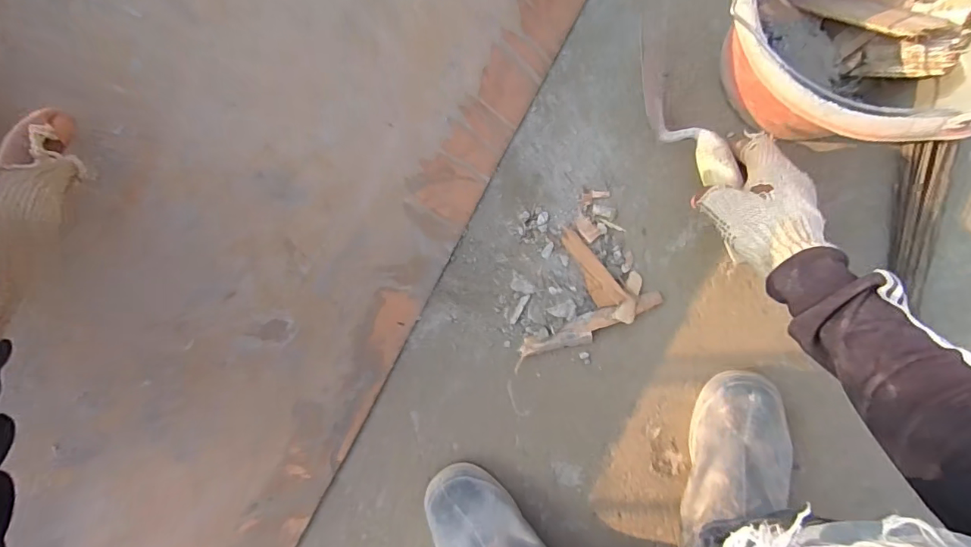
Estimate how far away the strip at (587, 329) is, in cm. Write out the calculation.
Opposite edges: (519, 357), (662, 296)
Physical size ~ 17.0 cm
Size in pixels = sqrt((662 - 519)**2 + (357 - 296)**2) = 155 px
Focal length ~ 460 px
Depth = focal length * physical size / size in pixels = 460 * 17.0 / 155 = 50.5 cm
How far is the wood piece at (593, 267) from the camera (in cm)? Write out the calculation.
Opposite edges: (562, 229), (619, 304)
Physical size ~ 10.0 cm
Size in pixels = sqrt((619 - 562)**2 + (304 - 229)**2) = 94 px
Depth = focal length * physical size / size in pixels = 460 * 10.0 / 94 = 48.9 cm
